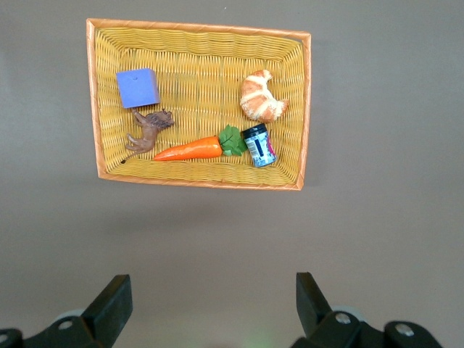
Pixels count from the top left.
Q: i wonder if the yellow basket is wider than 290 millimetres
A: yes
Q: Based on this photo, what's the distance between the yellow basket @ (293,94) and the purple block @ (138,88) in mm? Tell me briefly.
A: 289 millimetres
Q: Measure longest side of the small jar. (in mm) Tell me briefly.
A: That's around 77 millimetres.
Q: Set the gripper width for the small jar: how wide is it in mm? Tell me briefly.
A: I'd say 45 millimetres.
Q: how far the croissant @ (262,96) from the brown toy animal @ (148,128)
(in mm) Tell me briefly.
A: My estimate is 229 millimetres.
